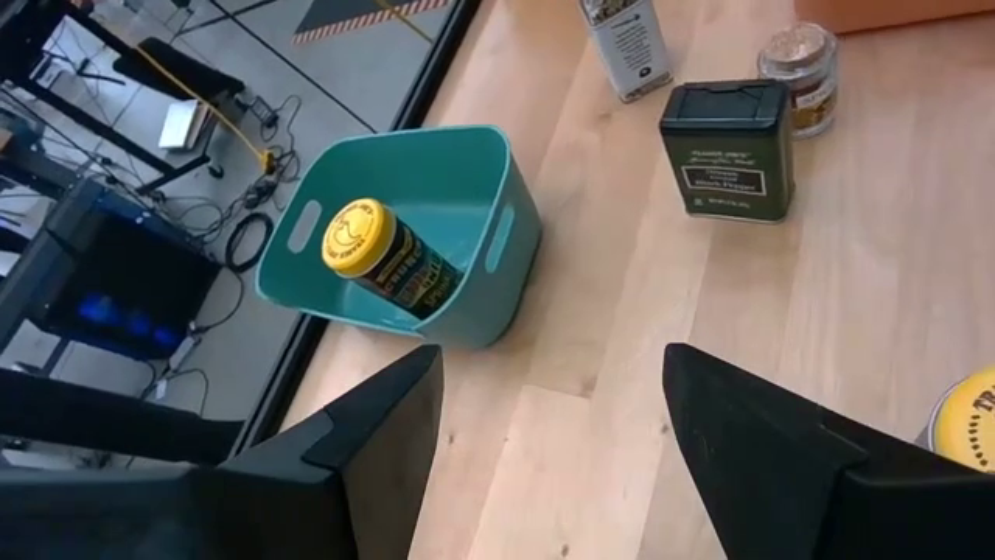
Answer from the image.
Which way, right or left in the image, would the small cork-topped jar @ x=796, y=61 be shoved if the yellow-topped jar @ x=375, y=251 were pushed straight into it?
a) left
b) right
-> b
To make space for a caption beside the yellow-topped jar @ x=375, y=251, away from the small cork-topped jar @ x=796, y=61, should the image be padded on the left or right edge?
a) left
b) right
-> a
